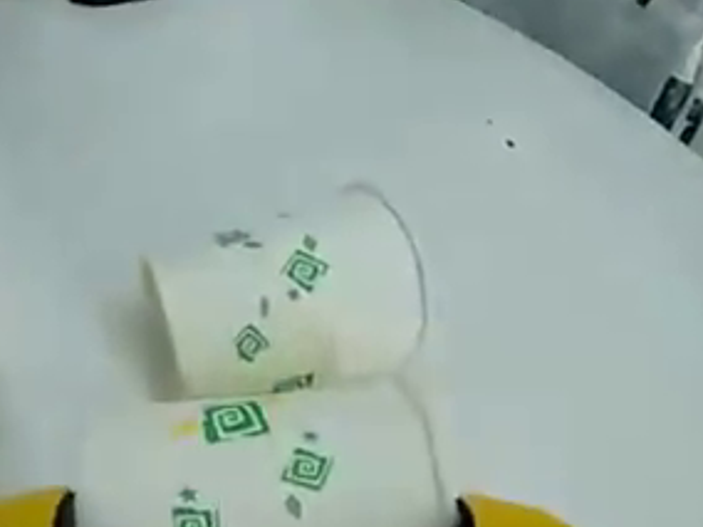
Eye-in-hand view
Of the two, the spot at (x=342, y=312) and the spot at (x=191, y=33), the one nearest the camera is the spot at (x=342, y=312).
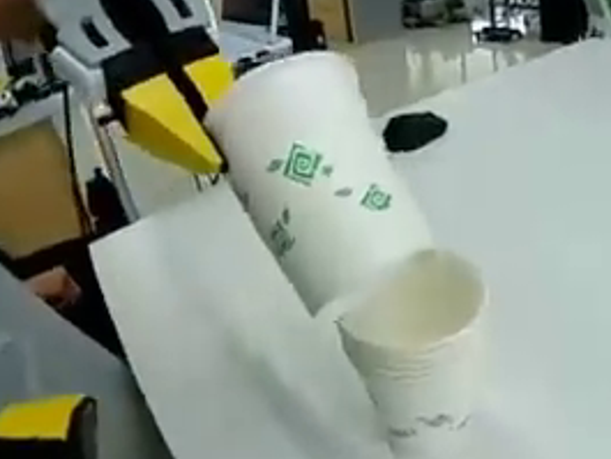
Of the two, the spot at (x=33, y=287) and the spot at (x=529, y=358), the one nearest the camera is the spot at (x=529, y=358).
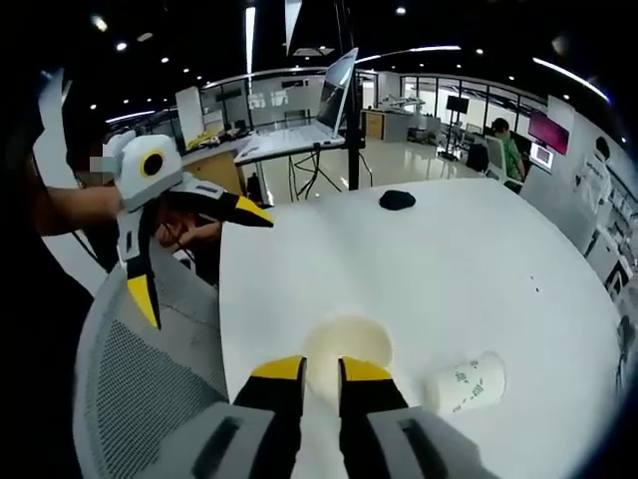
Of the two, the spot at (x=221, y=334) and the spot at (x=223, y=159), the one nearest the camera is the spot at (x=221, y=334).
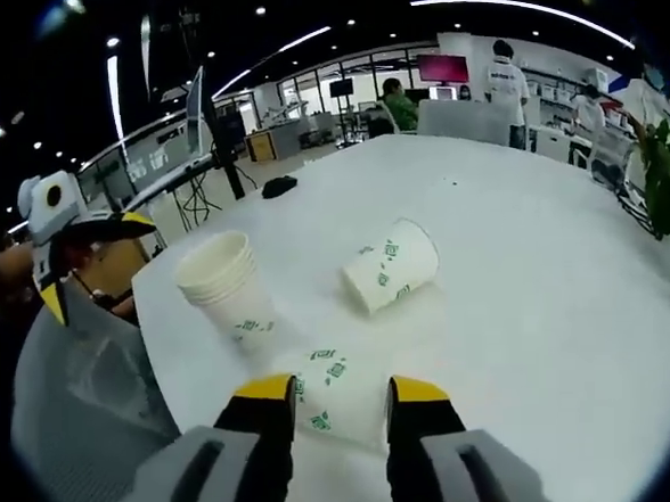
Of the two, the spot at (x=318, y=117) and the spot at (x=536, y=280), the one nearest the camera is the spot at (x=536, y=280).
